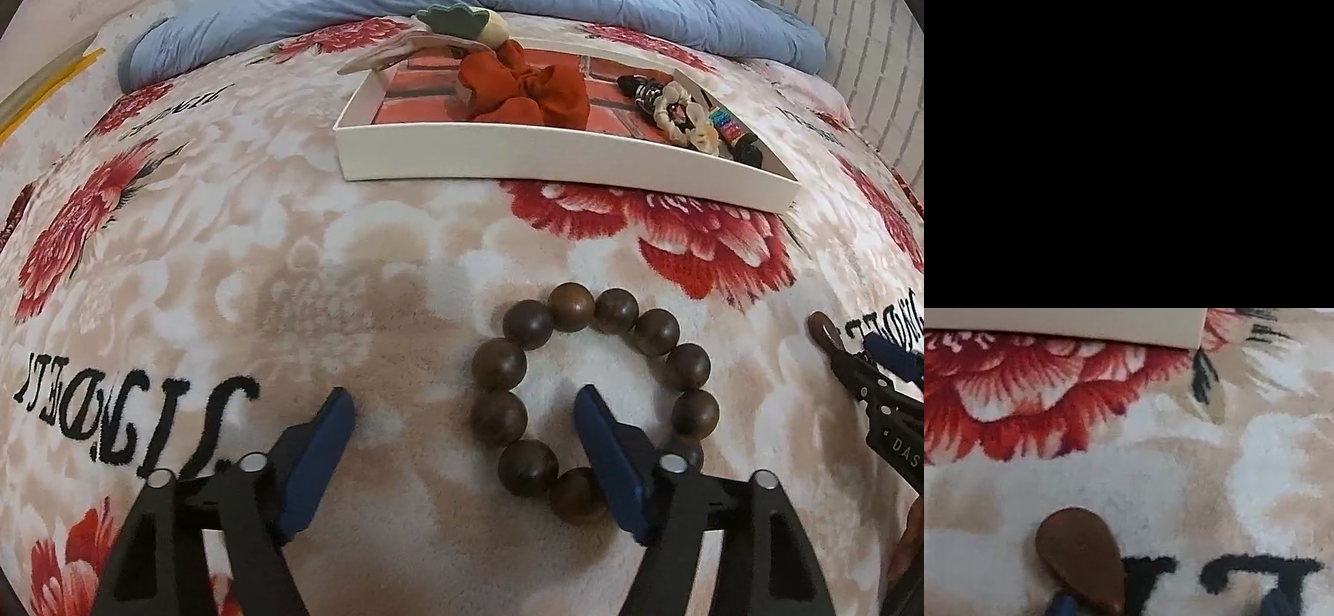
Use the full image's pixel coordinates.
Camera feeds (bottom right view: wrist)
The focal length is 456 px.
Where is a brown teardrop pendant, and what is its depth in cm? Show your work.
Location: (1083, 556)
Opposite edges: (1052, 579), (1120, 548)
Size in pixels = √((1120 - 1052)² + (579 - 548)²) = 75 px
Real size ≈ 2.2 cm
Depth = focal length × real size / size in pixels = 456 × 2.2 / 75 = 13.4 cm
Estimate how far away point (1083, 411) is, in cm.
17.6
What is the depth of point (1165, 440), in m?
0.171
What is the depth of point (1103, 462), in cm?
16.1
